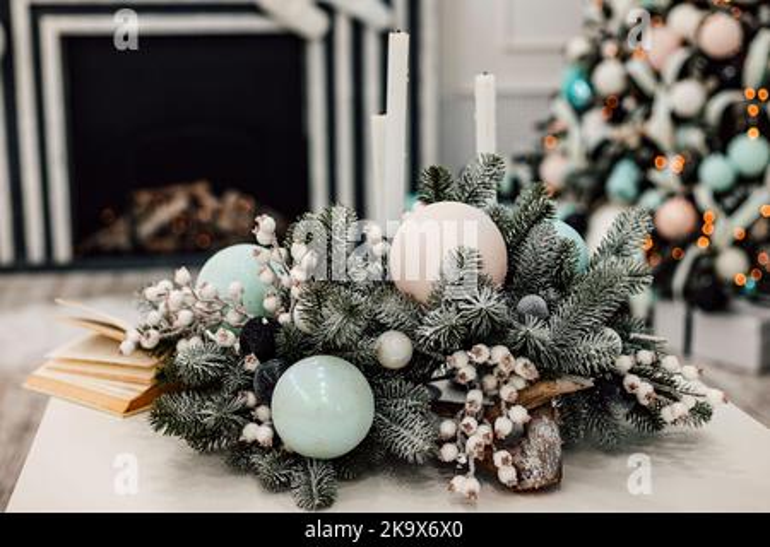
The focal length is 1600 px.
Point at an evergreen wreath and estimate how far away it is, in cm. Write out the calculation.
Pixel: (457, 341)
Endpoints: (124, 351), (719, 392)
Apparent size = sqrt((719 - 124)**2 + (392 - 351)**2) = 596 px
Actual size ~ 61.0 cm
Depth = focal length * actual size / apparent size = 1600 * 61.0 / 596 = 163.8 cm
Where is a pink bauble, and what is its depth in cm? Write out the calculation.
Pixel: (442, 240)
Endpoints: (389, 262), (498, 229)
Apparent size = sqrt((498 - 389)**2 + (262 - 229)**2) = 114 px
Actual size ~ 11.8 cm
Depth = focal length * actual size / apparent size = 1600 * 11.8 / 114 = 165.6 cm
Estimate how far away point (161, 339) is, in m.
1.743
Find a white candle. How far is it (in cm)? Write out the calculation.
Pixel: (396, 125)
Endpoints: (394, 219), (399, 33)
Apparent size = sqrt((399 - 394)**2 + (219 - 33)**2) = 186 px
Actual size ~ 19.9 cm
Depth = focal length * actual size / apparent size = 1600 * 19.9 / 186 = 171.2 cm
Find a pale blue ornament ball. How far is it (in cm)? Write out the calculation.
Pixel: (322, 407)
Endpoints: (310, 457), (336, 358)
Apparent size = sqrt((336 - 310)**2 + (457 - 358)**2) = 102 px
Actual size ~ 10.1 cm
Depth = focal length * actual size / apparent size = 1600 * 10.1 / 102 = 158.4 cm
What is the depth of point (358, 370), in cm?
161.0
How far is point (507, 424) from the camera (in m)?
1.564
